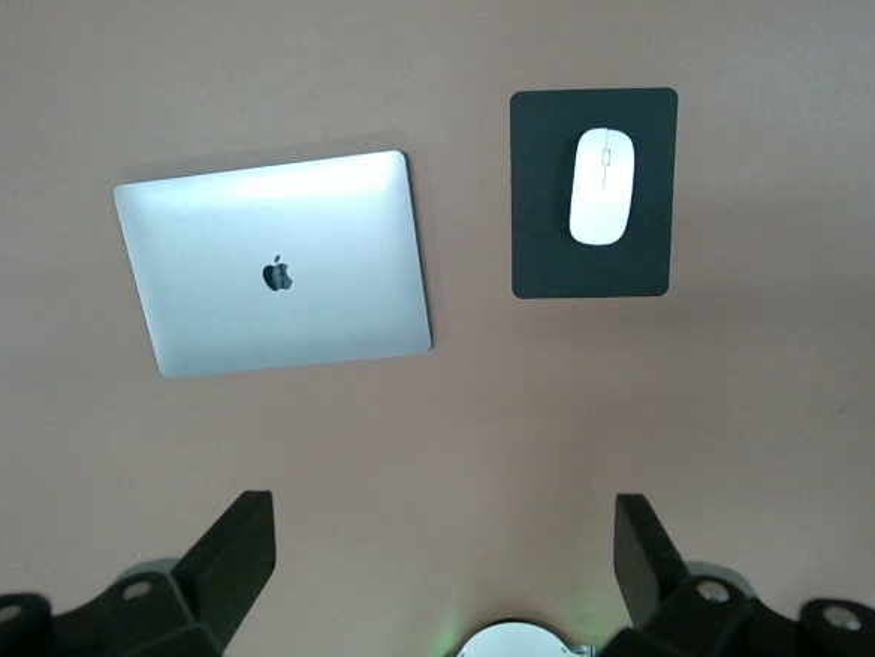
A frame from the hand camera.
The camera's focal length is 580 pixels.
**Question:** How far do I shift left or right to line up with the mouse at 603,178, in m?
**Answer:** 0.127 m right to line up with the mouse at 603,178.

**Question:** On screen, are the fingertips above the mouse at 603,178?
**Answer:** No.

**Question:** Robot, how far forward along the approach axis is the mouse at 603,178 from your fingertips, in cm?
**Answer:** 40.5 cm forward.

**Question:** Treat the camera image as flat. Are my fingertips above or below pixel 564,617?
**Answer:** In the camera image, the fingertips are above pixel 564,617.

